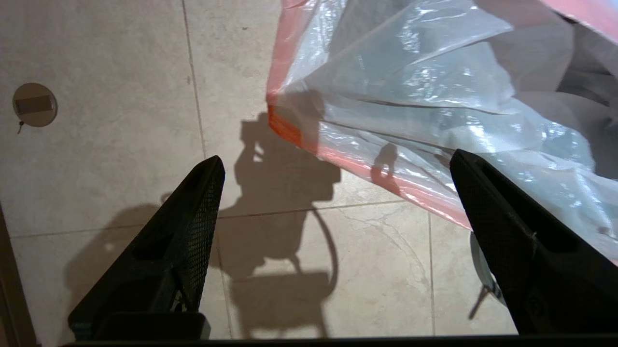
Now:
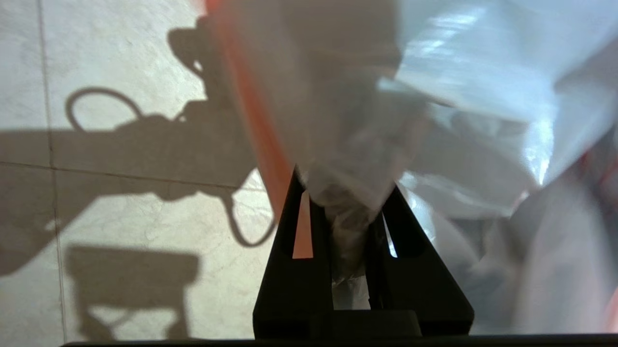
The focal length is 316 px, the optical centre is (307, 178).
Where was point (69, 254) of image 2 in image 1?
[232, 285]
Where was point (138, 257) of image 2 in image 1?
[281, 280]
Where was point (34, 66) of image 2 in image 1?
[198, 149]
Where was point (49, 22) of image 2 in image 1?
[204, 118]
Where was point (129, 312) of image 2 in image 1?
[280, 332]
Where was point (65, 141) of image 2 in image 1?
[220, 197]
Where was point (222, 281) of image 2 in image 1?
[351, 292]
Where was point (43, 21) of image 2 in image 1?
[201, 118]
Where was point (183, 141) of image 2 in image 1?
[300, 177]
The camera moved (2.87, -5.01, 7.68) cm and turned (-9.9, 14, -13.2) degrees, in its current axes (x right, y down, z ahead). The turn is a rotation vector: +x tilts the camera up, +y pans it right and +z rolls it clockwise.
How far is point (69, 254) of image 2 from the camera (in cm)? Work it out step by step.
Match in image 1: (232, 285)
Lens distortion: small
With the camera's turn undone = (232, 285) rotated by (9.9, -14, 13.2) degrees = (130, 205)
Shift in x = 130 − 69 = 61 px
Pixels from centre = 130 − 307 = -177 px
Depth = (focal length × move right − pixels from centre × move ahead) / shift = (316 × 2.87 − (-177) × 7.68) / 61 = (906.92 − (-1359.36)) / 61 = 2266.28 / 61 = 37.2 cm
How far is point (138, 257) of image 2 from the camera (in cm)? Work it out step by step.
Match in image 1: (281, 280)
Lens distortion: small
With the camera's turn undone = (281, 280) rotated by (9.9, -14, 13.2) degrees = (186, 209)
Shift in x = 186 − 138 = 48 px
Pixels from centre = 186 − 307 = -121 px
Depth = (focal length × move right − pixels from centre × move ahead) / shift = (316 × 2.87 − (-121) × 7.68) / 48 = (906.92 − (-929.28)) / 48 = 1836.2 / 48 = 38.3 cm
